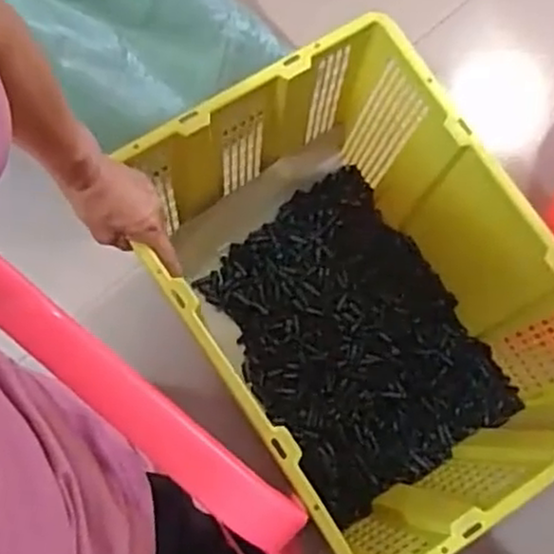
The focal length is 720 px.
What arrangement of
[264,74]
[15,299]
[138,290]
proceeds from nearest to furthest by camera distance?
[15,299]
[264,74]
[138,290]

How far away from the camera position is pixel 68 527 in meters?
0.385

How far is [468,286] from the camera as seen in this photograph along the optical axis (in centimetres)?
87.8

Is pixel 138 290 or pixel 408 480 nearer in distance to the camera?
pixel 408 480

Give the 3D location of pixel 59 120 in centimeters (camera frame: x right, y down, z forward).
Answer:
(-16.3, -11.6, 54.2)

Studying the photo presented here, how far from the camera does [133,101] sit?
848 mm

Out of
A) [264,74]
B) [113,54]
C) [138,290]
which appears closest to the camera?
[264,74]

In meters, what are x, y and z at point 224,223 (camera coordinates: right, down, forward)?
(-0.063, -0.063, 0.862)

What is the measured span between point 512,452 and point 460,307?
8.47 inches

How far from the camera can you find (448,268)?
89.7 centimetres

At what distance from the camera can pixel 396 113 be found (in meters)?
0.817

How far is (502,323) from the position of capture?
0.856 m

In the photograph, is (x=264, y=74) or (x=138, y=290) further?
(x=138, y=290)

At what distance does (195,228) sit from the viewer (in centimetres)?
83.2

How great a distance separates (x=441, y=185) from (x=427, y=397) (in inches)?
9.70

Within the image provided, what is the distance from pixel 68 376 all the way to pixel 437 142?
0.505m

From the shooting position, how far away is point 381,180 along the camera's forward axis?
0.920 m

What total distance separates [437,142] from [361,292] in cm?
19.9

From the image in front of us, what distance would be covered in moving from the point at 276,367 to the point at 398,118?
1.031ft

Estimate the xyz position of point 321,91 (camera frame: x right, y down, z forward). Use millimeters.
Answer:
(48, -206, 829)

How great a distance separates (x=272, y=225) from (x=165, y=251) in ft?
0.866

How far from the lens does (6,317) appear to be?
41.5cm

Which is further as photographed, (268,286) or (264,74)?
(268,286)
